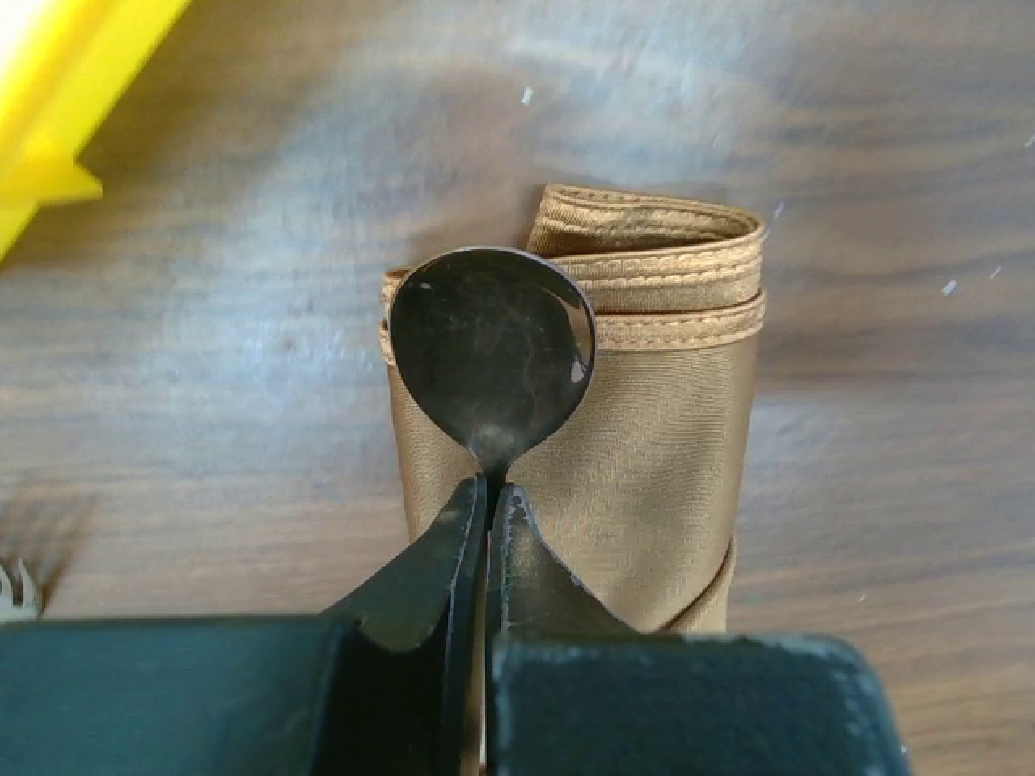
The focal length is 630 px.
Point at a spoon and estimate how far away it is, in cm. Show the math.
Location: (494, 332)
Endpoints: (441, 256), (553, 432)
Span in the image = sqrt((553 - 441)^2 + (432 - 256)^2) = 209 px
Actual span ≈ 4.1 cm
Depth = focal length * actual span / span in the image = 630 * 4.1 / 209 = 12.4 cm
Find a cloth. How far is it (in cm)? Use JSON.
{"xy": [634, 485], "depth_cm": 15.9}
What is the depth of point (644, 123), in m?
0.144
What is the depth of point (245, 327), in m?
0.157
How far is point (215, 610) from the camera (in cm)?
18.9
